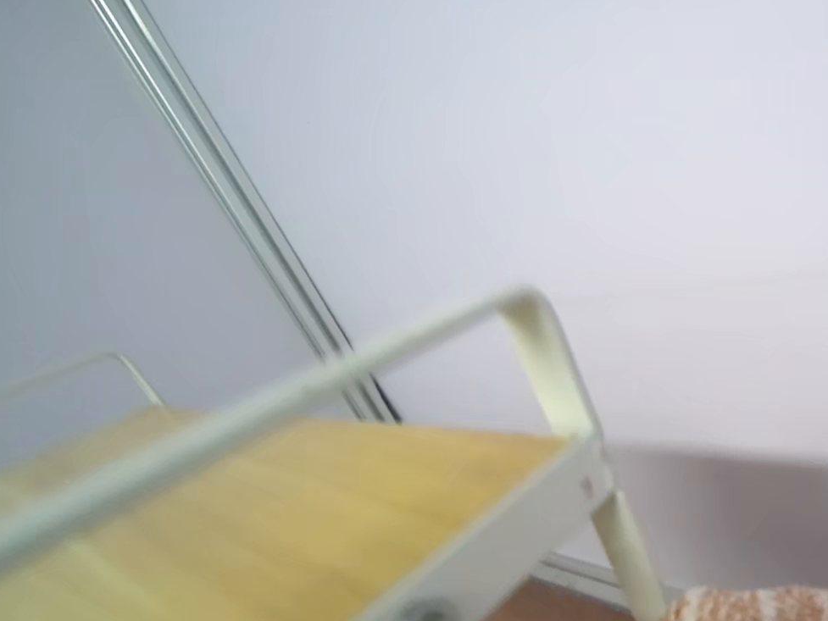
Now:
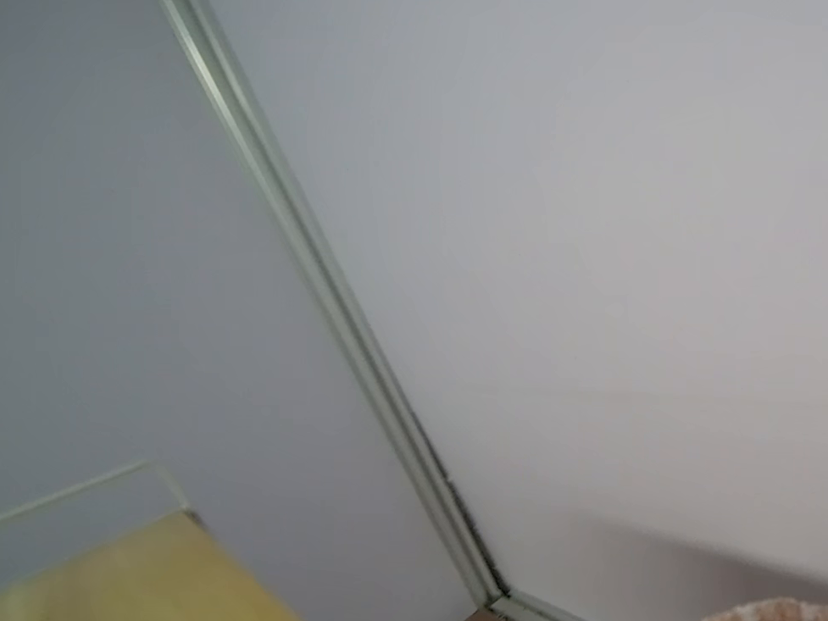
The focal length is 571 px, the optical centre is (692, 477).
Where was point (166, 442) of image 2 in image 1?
[103, 379]
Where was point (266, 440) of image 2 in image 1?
[213, 375]
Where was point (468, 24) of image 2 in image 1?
out of view
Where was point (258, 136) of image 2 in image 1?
[166, 36]
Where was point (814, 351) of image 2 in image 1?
[786, 206]
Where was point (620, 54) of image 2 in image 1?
out of view
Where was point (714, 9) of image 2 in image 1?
out of view
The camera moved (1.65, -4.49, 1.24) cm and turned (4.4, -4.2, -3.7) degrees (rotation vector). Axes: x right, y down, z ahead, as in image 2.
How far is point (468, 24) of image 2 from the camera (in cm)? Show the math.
Same point in image 1: out of view, so can't triangulate
Depth ≈ 33.2 cm
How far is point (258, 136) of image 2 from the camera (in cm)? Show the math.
Same point in image 1: (166, 36)
Lens distortion: small, but non-square pixels can throw off triangulation
Depth ≈ 56.3 cm
